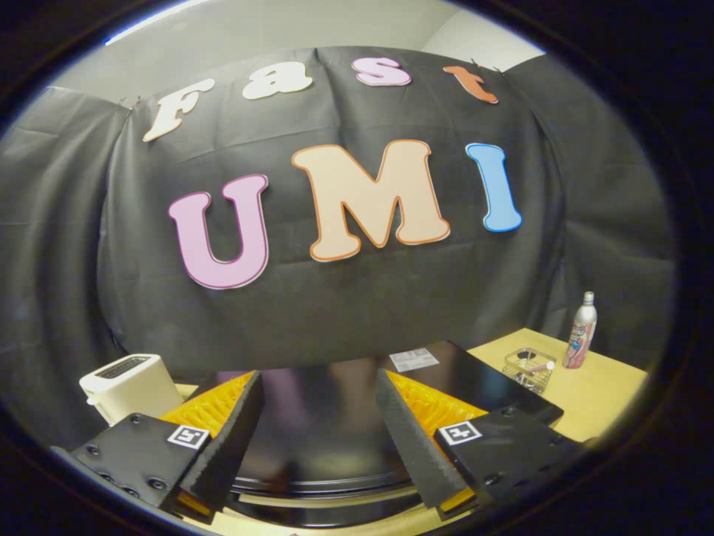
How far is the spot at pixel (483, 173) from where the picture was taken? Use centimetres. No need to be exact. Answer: Depth: 61 centimetres.
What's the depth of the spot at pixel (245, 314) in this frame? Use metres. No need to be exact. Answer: Roughly 0.55 metres from the viewpoint.
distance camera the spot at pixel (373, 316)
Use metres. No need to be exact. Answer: Depth: 0.59 metres.
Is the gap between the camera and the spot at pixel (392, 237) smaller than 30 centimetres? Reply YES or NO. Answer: NO
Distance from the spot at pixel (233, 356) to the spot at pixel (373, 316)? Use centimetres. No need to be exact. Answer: 40 centimetres or so.
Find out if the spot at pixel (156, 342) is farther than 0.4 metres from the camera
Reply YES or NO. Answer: YES
